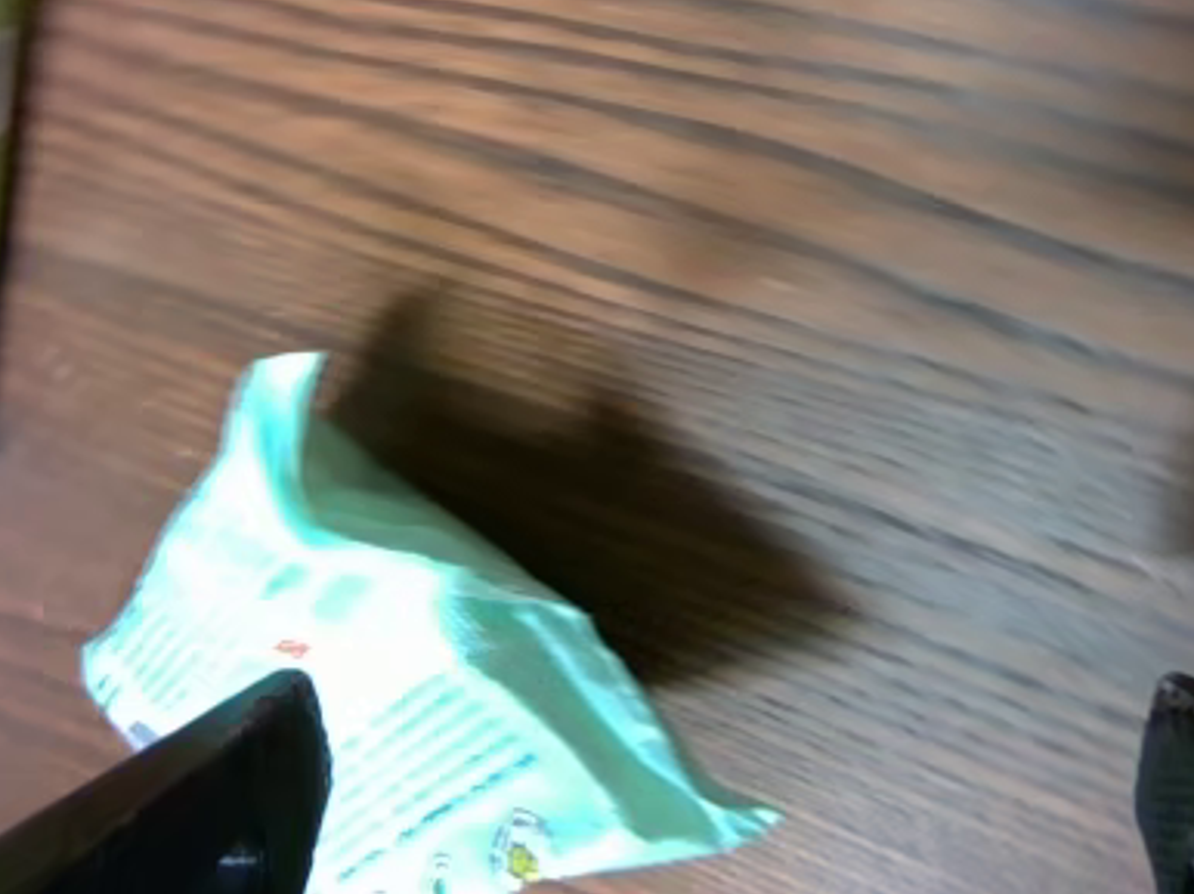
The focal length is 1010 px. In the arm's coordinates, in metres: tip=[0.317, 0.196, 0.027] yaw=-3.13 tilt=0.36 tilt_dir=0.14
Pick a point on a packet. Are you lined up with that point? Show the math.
Packet: at (511, 777)
Where the gripper would land: (827, 523)
Offset right in the image ≈ -0.030 m
Offset up in the image ≈ -0.027 m
Image right, in the arm's axes = (cos(yaw), sin(yaw)) = (cos(-3.13), sin(-3.13)) = (-1.000, -0.012)
Image up, in the arm's axes = (-sin(yaw), cos(yaw)) = (0.012, -1.000)
Move = offset right × image right + offset up × image up = -0.030 × (-1.000, -0.012) + (-0.027) × (0.012, -1.000) = (0.030, 0.027) m
New position = tip + move = (0.317, 0.196) + (0.030, 0.027) = (0.347, 0.223) m
Distance to move = √(0.030² + 0.027²) = 0.040 m
Lined up (within 0.02 m)? 0.040 ≥ 0.02, so no
